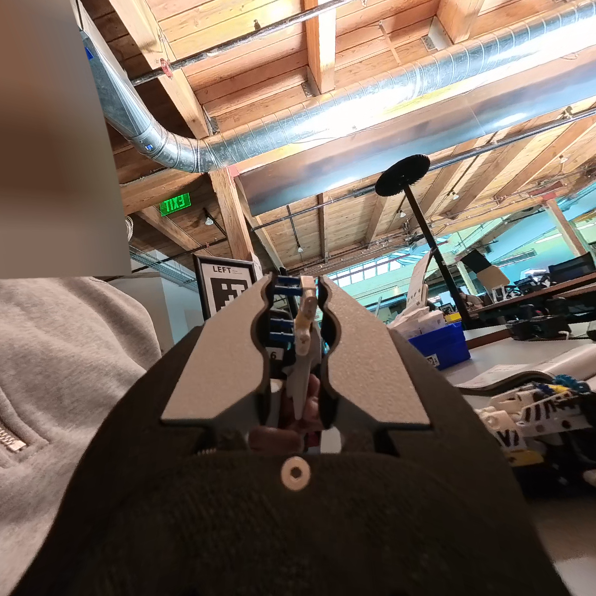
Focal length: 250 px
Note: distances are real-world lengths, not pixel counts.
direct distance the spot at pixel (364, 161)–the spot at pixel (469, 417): 3.07 m
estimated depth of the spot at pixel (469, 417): 0.06 m
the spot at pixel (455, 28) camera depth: 2.25 m
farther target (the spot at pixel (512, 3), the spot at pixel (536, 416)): The spot at pixel (512, 3)
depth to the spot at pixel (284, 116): 2.11 m
